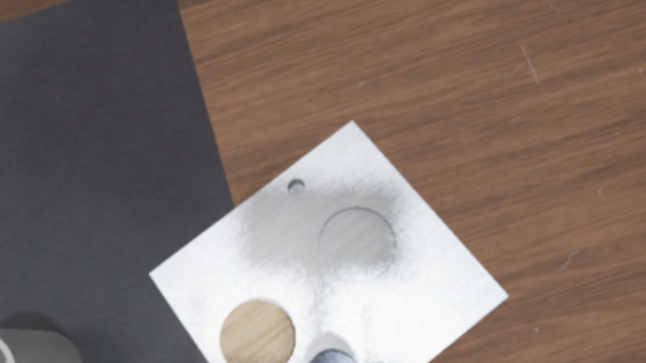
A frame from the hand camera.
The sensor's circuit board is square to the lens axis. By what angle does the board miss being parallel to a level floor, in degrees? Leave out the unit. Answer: 17
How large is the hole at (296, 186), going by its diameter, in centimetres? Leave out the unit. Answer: 0.9
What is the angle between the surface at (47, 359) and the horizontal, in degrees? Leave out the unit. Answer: 89
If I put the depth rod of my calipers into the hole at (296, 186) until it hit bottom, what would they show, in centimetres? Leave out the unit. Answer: 1.1
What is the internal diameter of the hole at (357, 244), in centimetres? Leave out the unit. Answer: 3.9
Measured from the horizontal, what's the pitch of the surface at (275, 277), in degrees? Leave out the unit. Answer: 0
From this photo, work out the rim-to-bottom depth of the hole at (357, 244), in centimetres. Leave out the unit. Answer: 0.5
